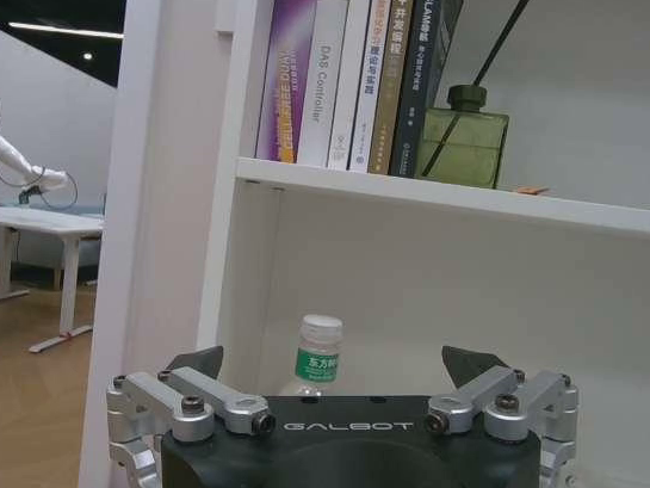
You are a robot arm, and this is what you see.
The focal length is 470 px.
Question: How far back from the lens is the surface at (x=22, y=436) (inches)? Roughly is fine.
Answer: About 71 in

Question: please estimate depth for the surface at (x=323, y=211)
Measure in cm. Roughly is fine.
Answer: About 65 cm

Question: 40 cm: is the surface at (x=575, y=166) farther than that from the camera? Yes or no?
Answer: Yes

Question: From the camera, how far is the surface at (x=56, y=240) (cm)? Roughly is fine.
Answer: About 380 cm

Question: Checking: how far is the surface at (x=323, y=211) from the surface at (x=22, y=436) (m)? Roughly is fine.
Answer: About 1.85 m

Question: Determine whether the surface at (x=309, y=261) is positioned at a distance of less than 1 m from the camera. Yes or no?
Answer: Yes

